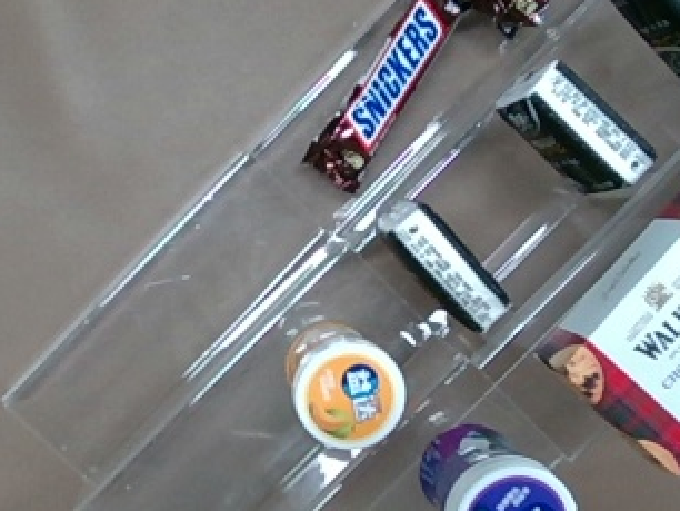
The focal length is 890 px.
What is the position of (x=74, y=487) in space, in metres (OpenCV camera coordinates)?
(-0.174, 0.152, 0.558)

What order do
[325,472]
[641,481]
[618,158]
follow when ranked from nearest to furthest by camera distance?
[618,158]
[325,472]
[641,481]

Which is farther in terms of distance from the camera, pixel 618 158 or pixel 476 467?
pixel 618 158

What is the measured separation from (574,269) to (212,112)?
0.239 m

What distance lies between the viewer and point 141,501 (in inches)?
22.06

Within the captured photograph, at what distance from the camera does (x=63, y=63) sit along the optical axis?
21.51 inches

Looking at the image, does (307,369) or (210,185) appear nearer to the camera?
(307,369)

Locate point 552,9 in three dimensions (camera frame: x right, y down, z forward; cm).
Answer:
(12.8, -14.9, 56.4)

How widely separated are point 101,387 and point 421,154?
0.253 meters

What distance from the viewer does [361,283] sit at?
0.569m

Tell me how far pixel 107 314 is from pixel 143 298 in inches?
0.98

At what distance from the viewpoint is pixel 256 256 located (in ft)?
1.851

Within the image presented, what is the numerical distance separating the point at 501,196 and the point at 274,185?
5.84 inches

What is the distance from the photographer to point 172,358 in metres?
0.561

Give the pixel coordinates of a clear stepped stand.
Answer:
[425,227]

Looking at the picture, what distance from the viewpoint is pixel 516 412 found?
0.548m

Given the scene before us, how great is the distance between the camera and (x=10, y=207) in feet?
1.789

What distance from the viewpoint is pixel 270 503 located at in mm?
568
